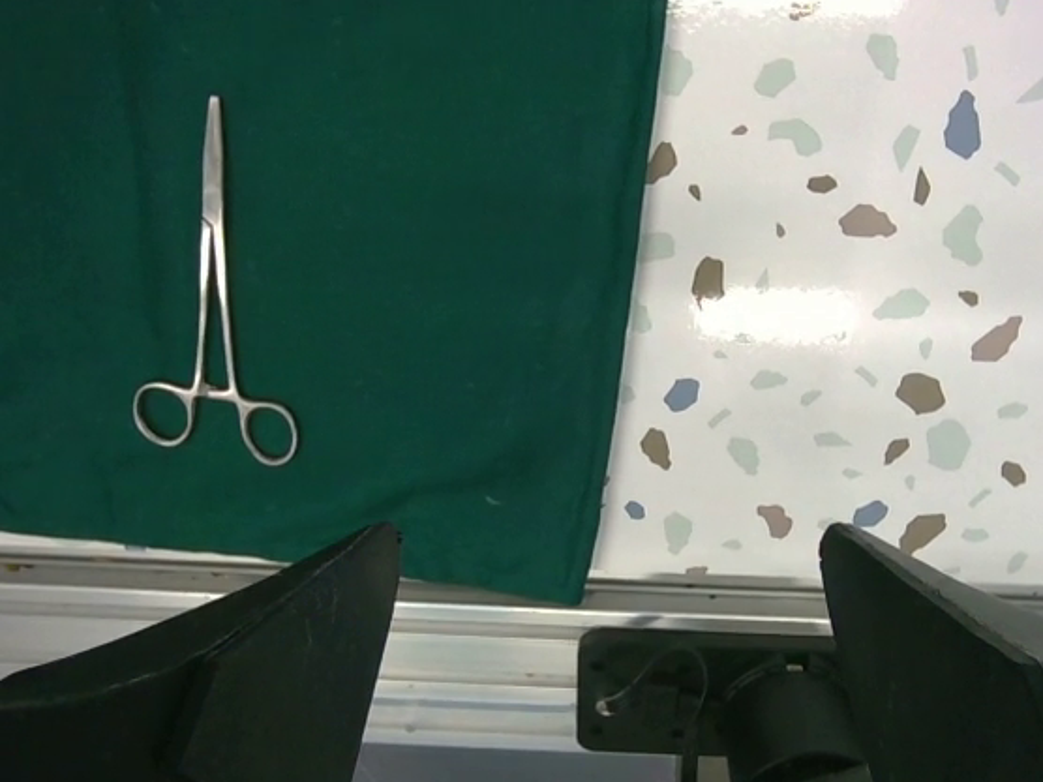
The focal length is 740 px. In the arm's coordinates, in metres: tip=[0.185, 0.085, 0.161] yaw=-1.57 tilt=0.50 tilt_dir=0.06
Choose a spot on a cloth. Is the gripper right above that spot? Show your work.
Cloth: at (436, 150)
Spot straight below the gripper: (623, 354)
Offset right in the image ≈ -0.067 m
Offset up in the image ≈ 0.074 m
Image right, in the arm's axes = (cos(yaw), sin(yaw)) = (cos(-1.57), sin(-1.57)) = (0.001, -1.000)
Image up, in the arm's axes = (-sin(yaw), cos(yaw)) = (1.000, 0.001)
Move = offset right * image right + offset up * image up = -0.067 * (0.001, -1.000) + 0.074 * (1.000, 0.001) = (0.074, 0.067) m
Goal = tip + move = (0.185, 0.085) + (0.074, 0.067) = (0.259, 0.152) m
Distance to move = sqrt(0.074^2 + 0.067^2) = 0.100 m
Lined up (within 0.02 m)? 0.100 >= 0.02, so no
